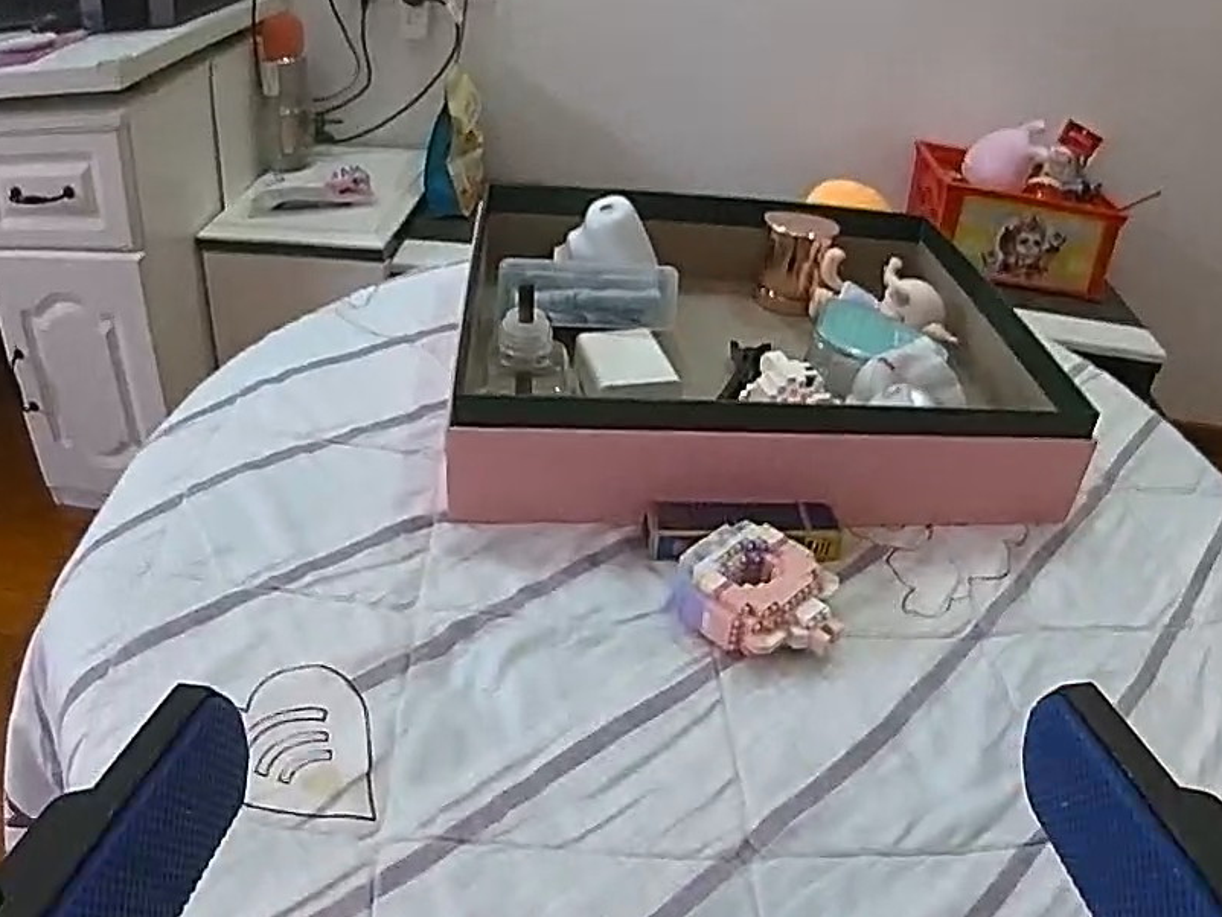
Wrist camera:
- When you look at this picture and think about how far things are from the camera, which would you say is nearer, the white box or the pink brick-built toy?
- the pink brick-built toy
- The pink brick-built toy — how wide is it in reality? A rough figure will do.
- 6 cm
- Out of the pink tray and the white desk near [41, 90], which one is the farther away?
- the white desk
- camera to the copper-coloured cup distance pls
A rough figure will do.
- 53 cm
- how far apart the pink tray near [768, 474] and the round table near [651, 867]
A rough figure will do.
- 17 cm
